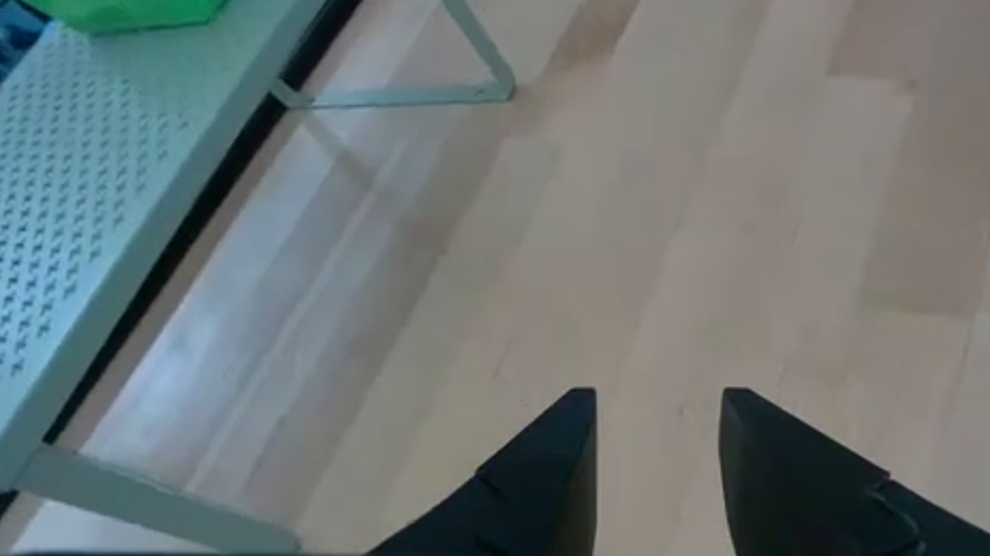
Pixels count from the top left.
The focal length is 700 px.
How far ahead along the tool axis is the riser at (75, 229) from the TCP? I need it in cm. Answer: 17.4 cm more.
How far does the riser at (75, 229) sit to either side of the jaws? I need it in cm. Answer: Something like 22.1 cm to the left.
